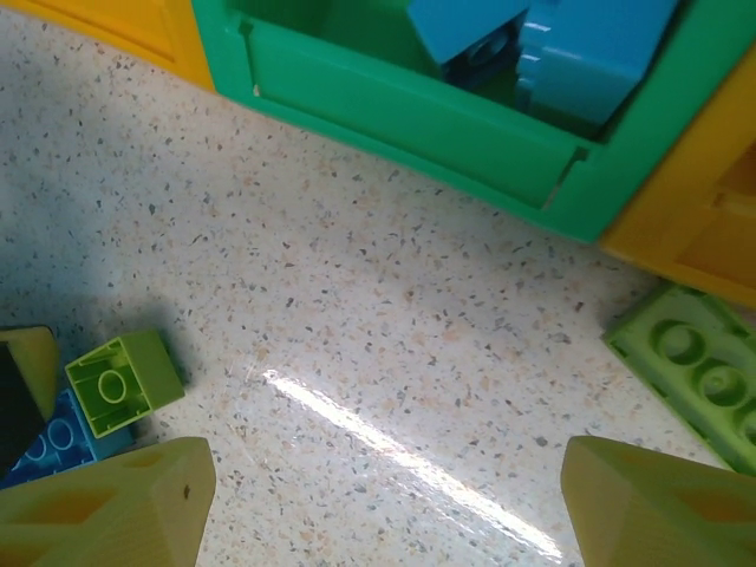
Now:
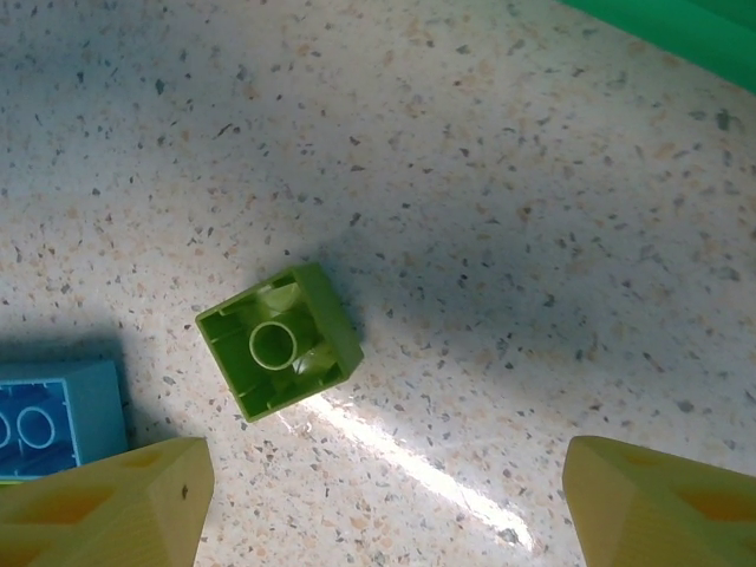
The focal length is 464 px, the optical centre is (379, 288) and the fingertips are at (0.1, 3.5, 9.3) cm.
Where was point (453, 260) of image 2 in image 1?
[360, 331]
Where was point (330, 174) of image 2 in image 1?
[270, 269]
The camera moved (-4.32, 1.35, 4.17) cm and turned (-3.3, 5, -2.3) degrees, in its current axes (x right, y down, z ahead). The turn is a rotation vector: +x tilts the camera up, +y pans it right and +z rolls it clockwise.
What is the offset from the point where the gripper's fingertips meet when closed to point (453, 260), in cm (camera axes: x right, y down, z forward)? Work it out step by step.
Same point in image 1: (360, 331)
Lens distortion: small
With the camera's turn undone = (360, 331) rotated by (3.3, -5, 2.3) degrees = (318, 303)
Shift in x = 318 - 453 = -135 px
Pixels from centre = 318 - 379 = -61 px
Depth = (focal length * move right - pixels from centre * move ahead) / shift = (464 * (-4.32) - (-61) * 4.17) / (-135) = (-2004.48 - (-254.37)) / (-135) = -1750.11 / (-135) = 13.0 cm
Right of the camera = (x - centre x) * depth / focal length = (453 - 379) * 13.0 / 464 = 2.1 cm
Down from the camera = (y - centre y) * depth / focal length = (260 - 288) * 13.0 / 464 = -0.8 cm
From the fingertips = (right, down, depth) - fingertips = (2.1, -0.8, 13.0) - (0.1, 3.5, 9.3) = (2.0, -4.3, 3.7) cm
Would the fingertips close on that exact spot? no
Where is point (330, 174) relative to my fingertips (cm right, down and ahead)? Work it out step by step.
Same point in image 1: (270, 269)
Lens distortion: small
With the camera's turn undone = (270, 269) rotated by (3.3, -5, 2.3) degrees = (227, 236)
Shift in x = 227 - 330 = -103 px
Pixels from centre = 227 - 379 = -152 px
Depth = (focal length * move right - pixels from centre * move ahead) / shift = (464 * (-4.32) - (-152) * 4.17) / (-103) = (-2004.48 - (-633.84)) / (-103) = -1370.64 / (-103) = 13.3 cm
Right of the camera = (x - centre x) * depth / focal length = (330 - 379) * 13.3 / 464 = -1.4 cm
Down from the camera = (y - centre y) * depth / focal length = (174 - 288) * 13.3 / 464 = -3.3 cm
From the fingertips = (right, down, depth) - fingertips = (-1.4, -3.3, 13.3) - (0.1, 3.5, 9.3) = (-1.5, -6.8, 4.0) cm
Would the fingertips close on that exact spot? no
